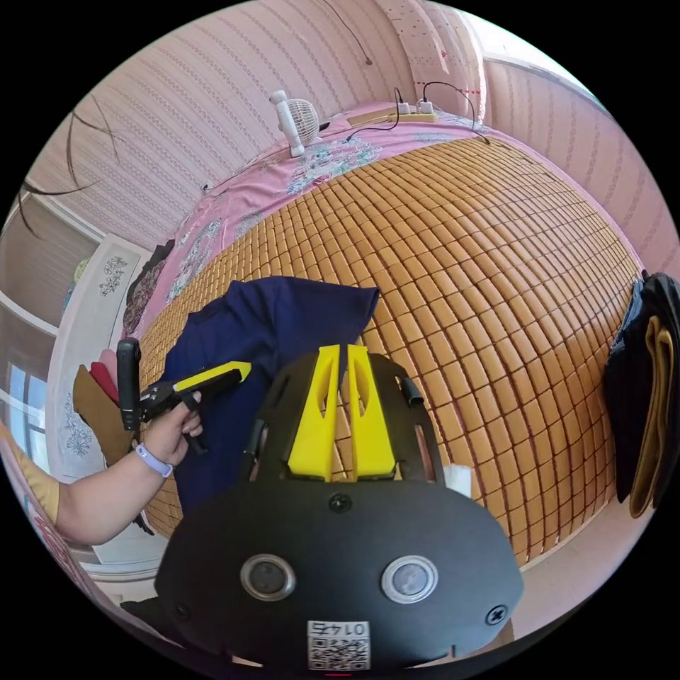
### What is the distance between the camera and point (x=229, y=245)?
46.9 centimetres

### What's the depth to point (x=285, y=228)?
38.2 centimetres

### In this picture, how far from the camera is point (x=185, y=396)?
20.7 centimetres

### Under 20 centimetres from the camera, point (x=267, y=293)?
nope

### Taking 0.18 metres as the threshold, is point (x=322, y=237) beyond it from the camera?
yep

